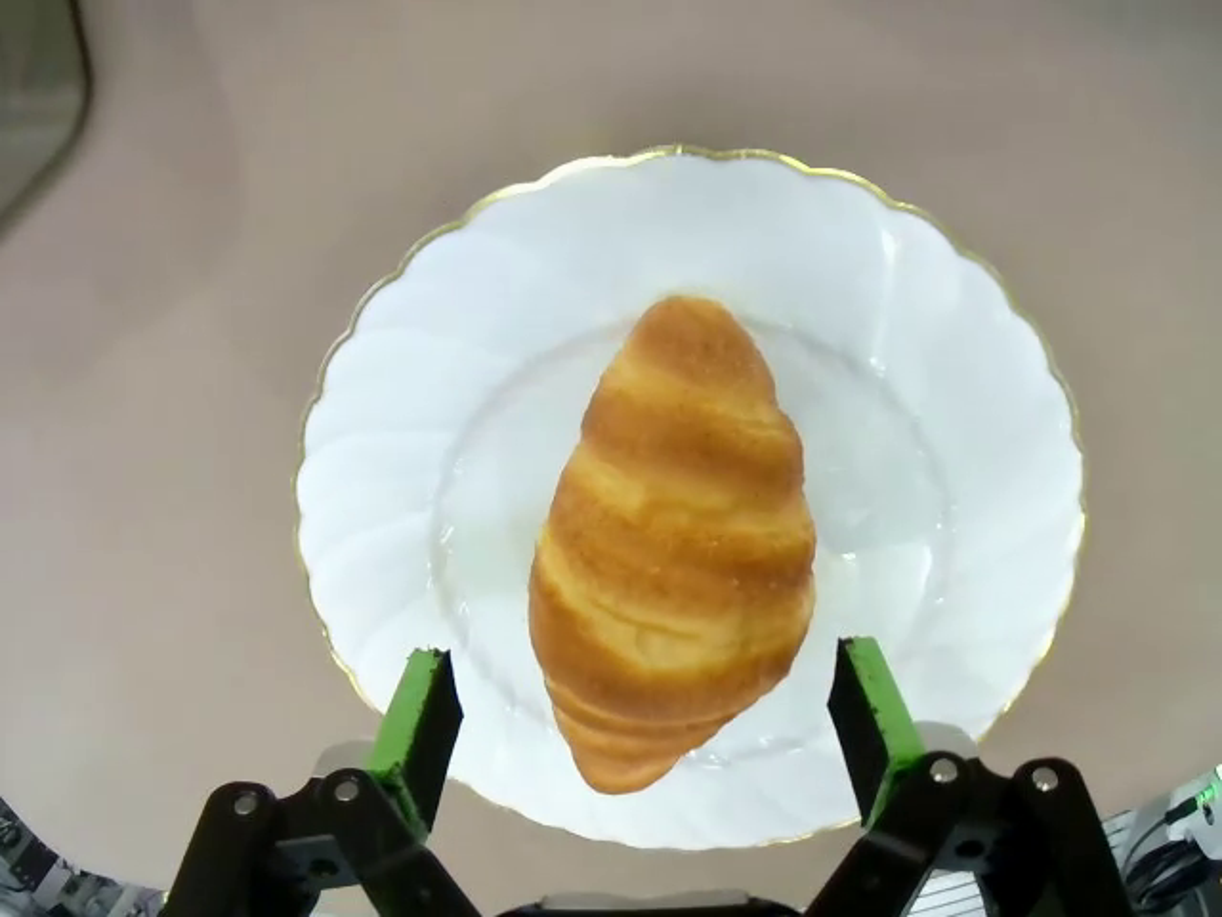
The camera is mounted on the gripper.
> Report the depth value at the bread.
5 inches
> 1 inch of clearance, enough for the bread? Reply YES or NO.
NO
